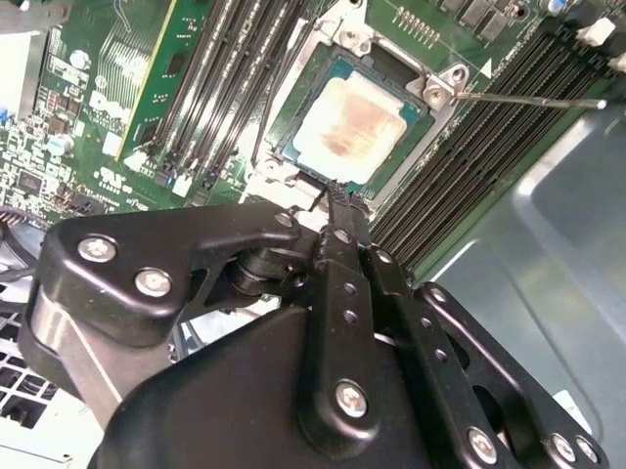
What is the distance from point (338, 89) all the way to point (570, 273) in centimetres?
12.3

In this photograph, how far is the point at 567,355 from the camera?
0.141 meters

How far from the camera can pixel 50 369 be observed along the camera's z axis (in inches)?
2.86

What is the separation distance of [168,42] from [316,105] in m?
0.065

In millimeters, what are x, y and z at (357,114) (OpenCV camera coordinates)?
(21, -54, 177)

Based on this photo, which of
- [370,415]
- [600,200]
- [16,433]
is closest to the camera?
[370,415]

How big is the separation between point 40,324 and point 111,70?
0.475 feet

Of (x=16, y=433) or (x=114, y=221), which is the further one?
(x=16, y=433)

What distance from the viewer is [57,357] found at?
70mm

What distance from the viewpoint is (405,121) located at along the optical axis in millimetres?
179

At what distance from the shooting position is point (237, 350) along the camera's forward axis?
68 millimetres

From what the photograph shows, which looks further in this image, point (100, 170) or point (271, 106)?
point (100, 170)

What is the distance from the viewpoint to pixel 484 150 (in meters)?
0.192

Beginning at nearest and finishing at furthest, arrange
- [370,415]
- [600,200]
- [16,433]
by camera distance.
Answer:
[370,415]
[600,200]
[16,433]

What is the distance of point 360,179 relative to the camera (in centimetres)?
19.4

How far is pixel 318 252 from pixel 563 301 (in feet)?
0.356

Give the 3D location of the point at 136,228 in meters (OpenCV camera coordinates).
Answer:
(-0.036, -0.001, 0.079)

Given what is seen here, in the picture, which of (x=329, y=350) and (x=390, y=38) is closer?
(x=329, y=350)

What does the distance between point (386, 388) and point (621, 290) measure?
0.112 m

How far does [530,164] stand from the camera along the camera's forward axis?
19.6 centimetres

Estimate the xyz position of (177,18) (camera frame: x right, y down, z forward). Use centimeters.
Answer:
(-4.8, -7.7, 13.7)

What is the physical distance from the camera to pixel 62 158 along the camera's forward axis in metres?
0.199
